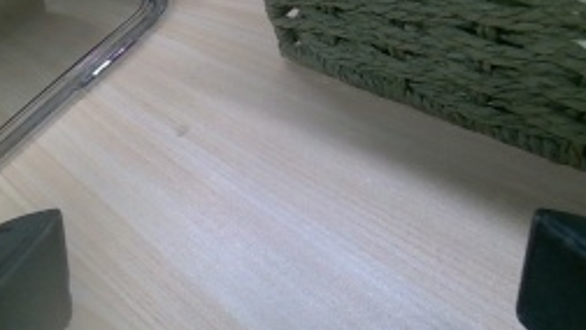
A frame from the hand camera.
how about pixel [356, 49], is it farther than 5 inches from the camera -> yes
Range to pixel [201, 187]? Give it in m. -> Looks like 0.182 meters.
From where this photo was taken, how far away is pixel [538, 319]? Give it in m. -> Pixel [538, 319] sits about 0.091 meters away.
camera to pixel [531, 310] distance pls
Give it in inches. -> That's 3.7 inches.
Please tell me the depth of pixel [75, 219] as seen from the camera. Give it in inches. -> 7.5 inches.
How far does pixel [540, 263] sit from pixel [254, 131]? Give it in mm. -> 122 millimeters
